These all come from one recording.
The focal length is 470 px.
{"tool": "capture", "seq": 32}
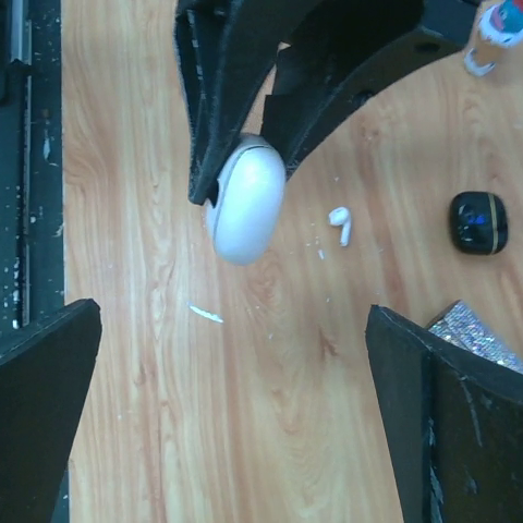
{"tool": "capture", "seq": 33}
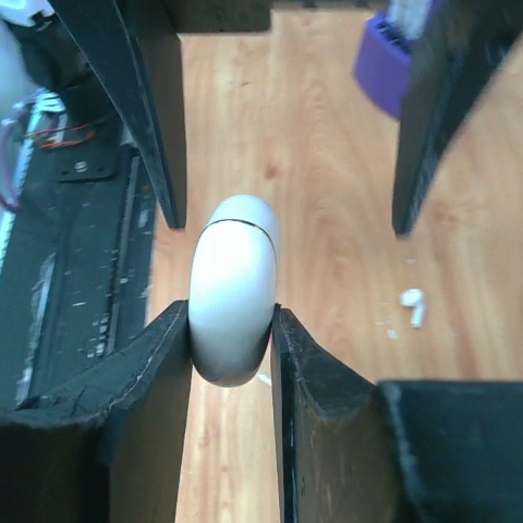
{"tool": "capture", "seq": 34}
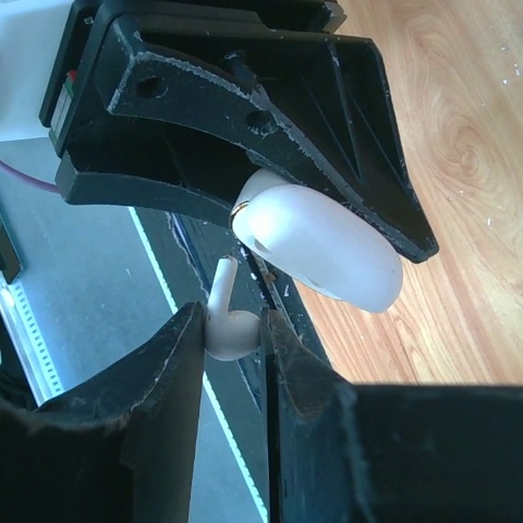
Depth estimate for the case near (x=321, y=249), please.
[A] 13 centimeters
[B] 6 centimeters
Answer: [A] 13 centimeters
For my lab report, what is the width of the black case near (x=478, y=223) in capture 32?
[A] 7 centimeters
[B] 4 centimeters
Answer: [B] 4 centimeters
